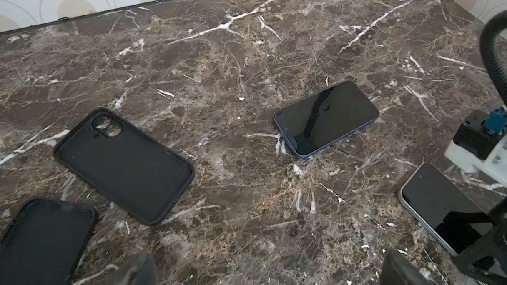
Relative position in the image: is the black phone case at x=118, y=162 right or left of the blue-edged phone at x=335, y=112?
[A] right [B] left
Answer:
[B]
On screen, relative to the black phone case at x=118, y=162, is the blue-edged phone up or down?
[A] down [B] up
Answer:
[B]
